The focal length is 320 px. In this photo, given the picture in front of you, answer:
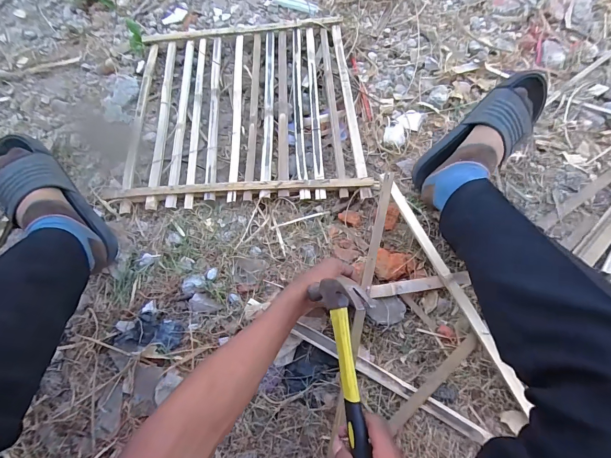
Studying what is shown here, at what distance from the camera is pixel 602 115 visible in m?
0.680

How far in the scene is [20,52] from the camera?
830mm

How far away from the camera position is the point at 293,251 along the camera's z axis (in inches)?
22.37

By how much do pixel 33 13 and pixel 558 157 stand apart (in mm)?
1398

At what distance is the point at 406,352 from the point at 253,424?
0.817 ft

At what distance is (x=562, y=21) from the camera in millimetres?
798

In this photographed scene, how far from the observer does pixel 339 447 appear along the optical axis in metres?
0.325

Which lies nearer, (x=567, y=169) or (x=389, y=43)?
(x=567, y=169)

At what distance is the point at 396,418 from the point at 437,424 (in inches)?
2.26

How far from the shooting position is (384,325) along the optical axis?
1.595ft

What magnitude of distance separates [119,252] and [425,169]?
22.56 inches

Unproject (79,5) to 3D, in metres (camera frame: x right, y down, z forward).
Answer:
(-0.641, -0.633, 0.894)

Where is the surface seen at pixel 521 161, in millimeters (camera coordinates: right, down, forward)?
(438, -136, 641)

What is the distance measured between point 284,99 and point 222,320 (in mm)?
488

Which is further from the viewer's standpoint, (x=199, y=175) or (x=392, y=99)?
(x=392, y=99)

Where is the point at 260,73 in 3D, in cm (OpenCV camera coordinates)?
(-10.6, -36.3, 73.9)

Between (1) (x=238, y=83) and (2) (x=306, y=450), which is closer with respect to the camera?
(2) (x=306, y=450)

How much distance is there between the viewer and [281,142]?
0.656 m

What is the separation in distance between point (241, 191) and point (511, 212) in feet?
1.442

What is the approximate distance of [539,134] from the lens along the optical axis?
2.193 ft

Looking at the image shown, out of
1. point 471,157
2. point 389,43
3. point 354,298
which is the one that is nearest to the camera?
point 354,298

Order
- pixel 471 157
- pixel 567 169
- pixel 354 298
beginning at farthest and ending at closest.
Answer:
pixel 567 169 → pixel 471 157 → pixel 354 298

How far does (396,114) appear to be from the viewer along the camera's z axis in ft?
2.338
